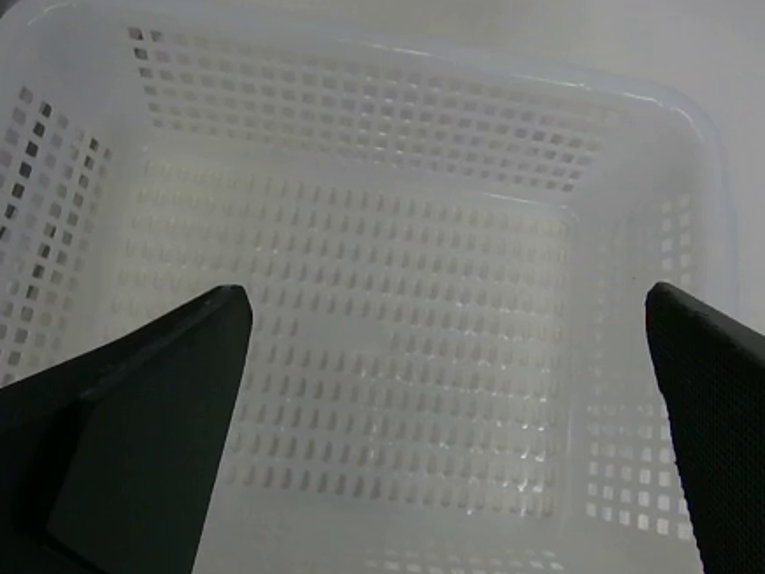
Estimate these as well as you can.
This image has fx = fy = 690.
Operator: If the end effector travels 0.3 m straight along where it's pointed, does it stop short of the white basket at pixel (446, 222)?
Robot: No
